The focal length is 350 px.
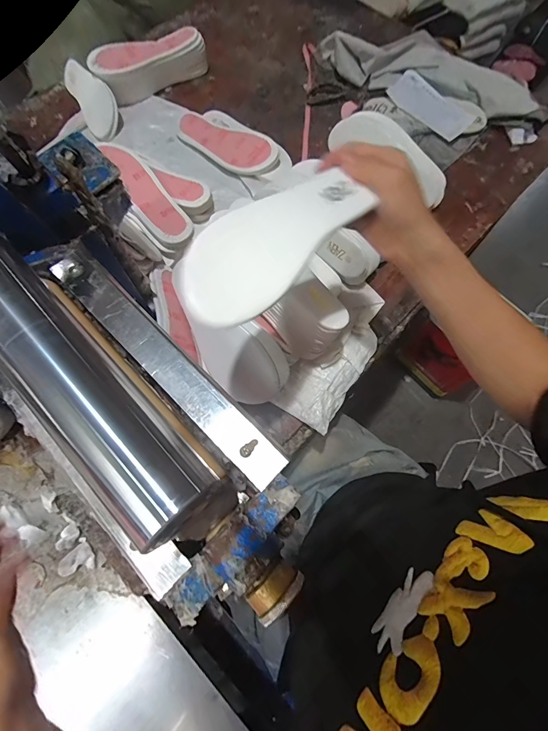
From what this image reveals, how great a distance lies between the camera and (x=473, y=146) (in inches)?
28.38

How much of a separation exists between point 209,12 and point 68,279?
0.964 m

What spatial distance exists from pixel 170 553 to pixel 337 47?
963mm

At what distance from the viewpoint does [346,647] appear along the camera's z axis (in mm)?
283

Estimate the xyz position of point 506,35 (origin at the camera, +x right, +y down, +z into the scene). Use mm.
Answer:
(1251, -1774, 1899)

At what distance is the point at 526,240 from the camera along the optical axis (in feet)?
5.961

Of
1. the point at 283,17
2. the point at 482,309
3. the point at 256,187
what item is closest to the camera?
the point at 482,309

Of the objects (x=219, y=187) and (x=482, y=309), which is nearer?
(x=482, y=309)

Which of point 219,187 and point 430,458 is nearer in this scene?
point 219,187

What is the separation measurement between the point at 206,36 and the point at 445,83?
21.84 inches

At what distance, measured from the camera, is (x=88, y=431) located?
0.659 feet

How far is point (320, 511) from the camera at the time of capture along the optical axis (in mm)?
559

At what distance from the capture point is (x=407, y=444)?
1.308 m

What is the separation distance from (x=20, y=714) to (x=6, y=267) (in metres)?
0.350

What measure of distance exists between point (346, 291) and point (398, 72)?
1.809 ft

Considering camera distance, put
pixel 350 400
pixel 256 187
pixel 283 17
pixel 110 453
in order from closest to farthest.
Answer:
pixel 110 453, pixel 256 187, pixel 283 17, pixel 350 400

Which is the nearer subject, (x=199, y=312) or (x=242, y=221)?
(x=199, y=312)

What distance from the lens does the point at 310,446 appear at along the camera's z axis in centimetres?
62.1

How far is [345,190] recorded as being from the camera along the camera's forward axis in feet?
1.093

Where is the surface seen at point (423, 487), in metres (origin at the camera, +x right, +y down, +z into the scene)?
(0.225, 0.183, 0.531)

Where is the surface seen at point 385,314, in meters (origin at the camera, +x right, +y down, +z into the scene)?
(0.185, -0.085, 0.587)

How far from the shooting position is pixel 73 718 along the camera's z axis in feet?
1.352

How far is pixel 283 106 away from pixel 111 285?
0.681 metres
